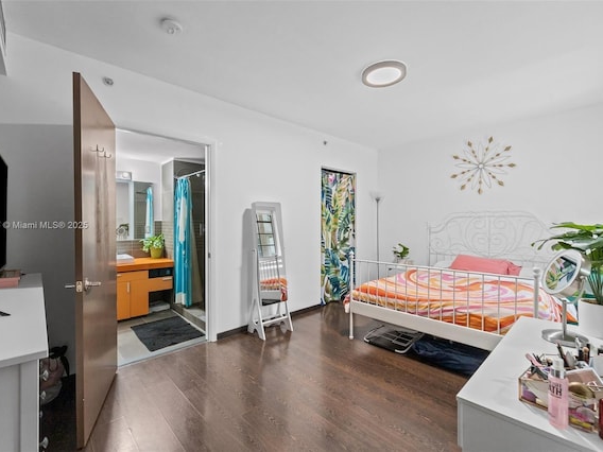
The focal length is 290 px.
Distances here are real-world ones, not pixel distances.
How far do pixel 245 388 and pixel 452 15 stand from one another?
9.58 ft

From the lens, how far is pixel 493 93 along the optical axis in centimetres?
307

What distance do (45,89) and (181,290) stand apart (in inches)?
113

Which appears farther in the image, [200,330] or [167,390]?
[200,330]

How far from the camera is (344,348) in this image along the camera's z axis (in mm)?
2936

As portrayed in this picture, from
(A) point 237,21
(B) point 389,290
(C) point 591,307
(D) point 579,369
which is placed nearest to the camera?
(D) point 579,369

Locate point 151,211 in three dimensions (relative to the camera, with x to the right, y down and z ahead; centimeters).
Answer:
(-245, -23, 471)

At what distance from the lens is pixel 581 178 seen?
3.46 metres

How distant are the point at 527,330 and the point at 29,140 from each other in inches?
130

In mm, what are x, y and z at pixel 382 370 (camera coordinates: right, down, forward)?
(680, 1220, 2505)

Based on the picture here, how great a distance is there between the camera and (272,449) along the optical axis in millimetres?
1642

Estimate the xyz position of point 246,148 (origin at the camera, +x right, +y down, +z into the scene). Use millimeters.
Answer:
(-631, -894, 3351)

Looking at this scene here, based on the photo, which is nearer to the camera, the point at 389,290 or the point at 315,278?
the point at 389,290

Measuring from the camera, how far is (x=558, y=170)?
11.8 feet

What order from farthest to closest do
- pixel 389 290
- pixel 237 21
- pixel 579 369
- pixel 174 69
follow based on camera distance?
pixel 389 290 → pixel 174 69 → pixel 237 21 → pixel 579 369

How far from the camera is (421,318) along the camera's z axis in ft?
8.60

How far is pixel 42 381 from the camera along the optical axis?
1.81 metres

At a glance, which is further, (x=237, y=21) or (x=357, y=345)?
(x=357, y=345)

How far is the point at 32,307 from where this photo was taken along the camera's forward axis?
129 centimetres

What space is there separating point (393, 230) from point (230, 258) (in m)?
3.02

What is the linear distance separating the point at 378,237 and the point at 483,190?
1745mm

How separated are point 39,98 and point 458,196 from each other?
479 centimetres

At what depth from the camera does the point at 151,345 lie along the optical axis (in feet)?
9.94
